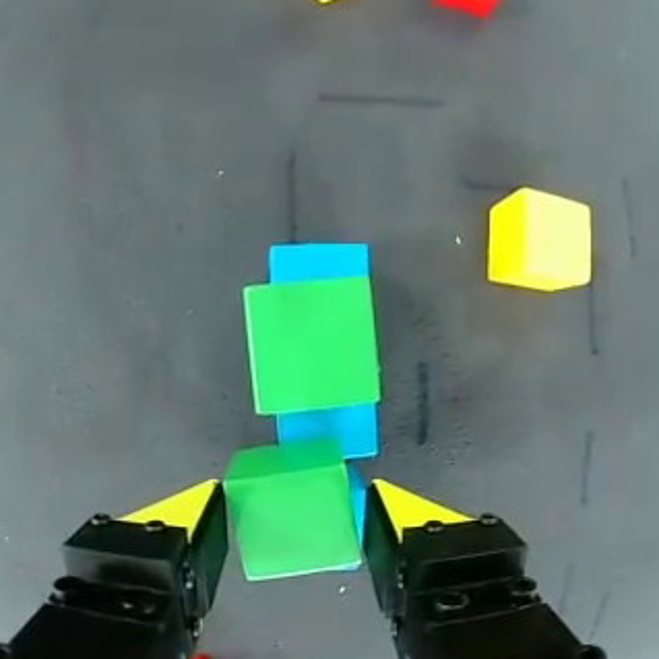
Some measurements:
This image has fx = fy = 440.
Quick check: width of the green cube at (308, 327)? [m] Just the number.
0.029
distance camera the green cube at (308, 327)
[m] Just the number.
0.099
